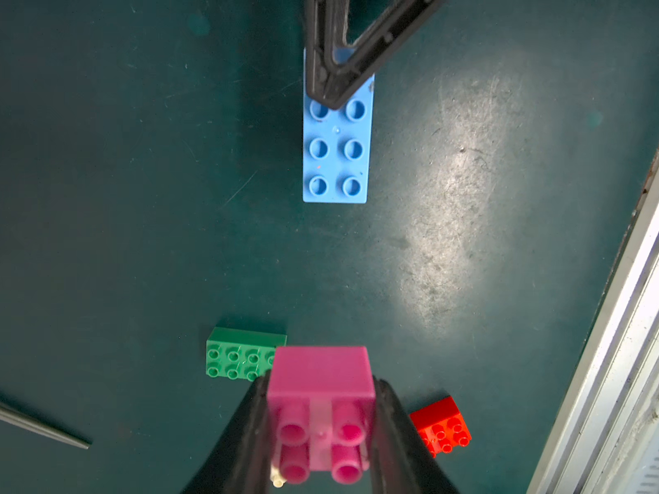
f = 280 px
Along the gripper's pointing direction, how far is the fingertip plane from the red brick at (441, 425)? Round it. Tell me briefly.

Close to 4 inches.

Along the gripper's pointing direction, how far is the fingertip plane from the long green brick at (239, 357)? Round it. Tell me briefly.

Close to 4 inches.

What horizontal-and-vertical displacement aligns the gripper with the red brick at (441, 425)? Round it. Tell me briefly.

That's 4 inches to the right and 7 inches down.

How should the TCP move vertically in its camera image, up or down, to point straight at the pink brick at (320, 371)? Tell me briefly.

Up in the wrist-cam view.

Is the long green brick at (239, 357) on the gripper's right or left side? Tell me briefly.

Left, no doubt.

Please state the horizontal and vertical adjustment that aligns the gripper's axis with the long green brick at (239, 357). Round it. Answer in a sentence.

It's 3 inches to the left and 4 inches down in the gripper's frame.

